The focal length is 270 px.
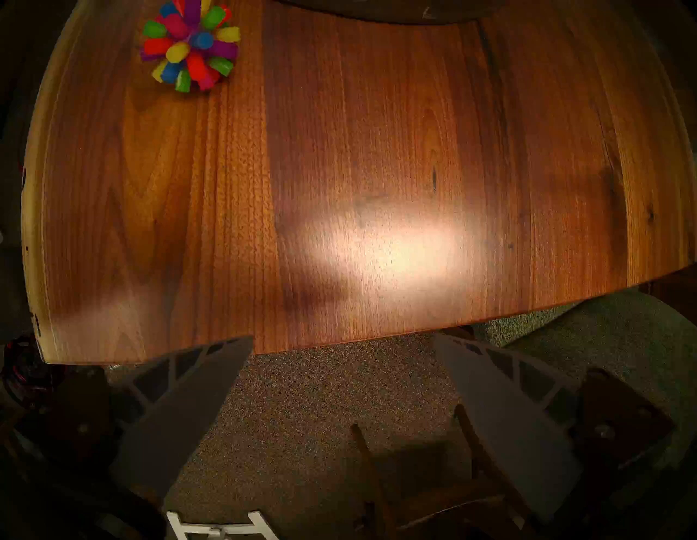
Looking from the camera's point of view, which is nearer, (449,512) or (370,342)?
(449,512)

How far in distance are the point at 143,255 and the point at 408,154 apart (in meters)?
0.240

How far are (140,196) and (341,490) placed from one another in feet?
4.522

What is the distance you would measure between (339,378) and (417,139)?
97.1 cm

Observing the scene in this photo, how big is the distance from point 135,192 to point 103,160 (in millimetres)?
46

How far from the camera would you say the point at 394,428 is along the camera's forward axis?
106.7 centimetres

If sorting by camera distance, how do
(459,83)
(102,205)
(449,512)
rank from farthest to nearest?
1. (449,512)
2. (459,83)
3. (102,205)

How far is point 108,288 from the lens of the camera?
20.0cm

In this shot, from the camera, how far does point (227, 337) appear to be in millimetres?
216

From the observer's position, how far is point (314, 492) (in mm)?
1048

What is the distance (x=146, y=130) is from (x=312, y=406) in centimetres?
105.8

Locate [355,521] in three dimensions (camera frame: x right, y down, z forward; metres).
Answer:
(0.056, 1.228, 1.082)

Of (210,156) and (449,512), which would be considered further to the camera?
(449,512)

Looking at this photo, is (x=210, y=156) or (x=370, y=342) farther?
(x=370, y=342)

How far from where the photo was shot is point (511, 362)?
0.249ft

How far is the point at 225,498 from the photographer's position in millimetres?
1002

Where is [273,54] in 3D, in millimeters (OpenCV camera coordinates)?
(-60, -182, 201)

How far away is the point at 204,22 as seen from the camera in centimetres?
14.3

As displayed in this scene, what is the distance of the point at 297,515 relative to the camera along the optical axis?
1051 millimetres

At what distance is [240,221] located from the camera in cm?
21.0

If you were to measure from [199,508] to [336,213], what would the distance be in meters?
1.560

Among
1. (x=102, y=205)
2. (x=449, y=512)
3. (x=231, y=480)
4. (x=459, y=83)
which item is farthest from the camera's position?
(x=231, y=480)

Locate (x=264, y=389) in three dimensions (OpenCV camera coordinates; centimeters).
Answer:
(-30.8, 47.0, 98.8)
